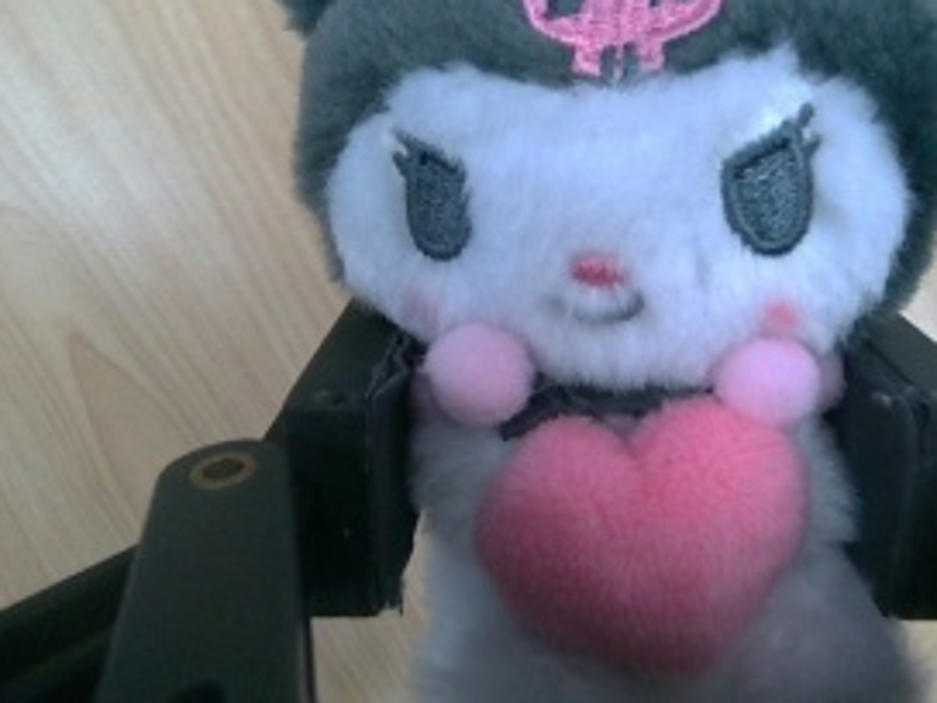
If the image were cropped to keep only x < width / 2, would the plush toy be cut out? yes
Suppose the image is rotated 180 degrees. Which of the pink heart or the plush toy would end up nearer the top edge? the pink heart
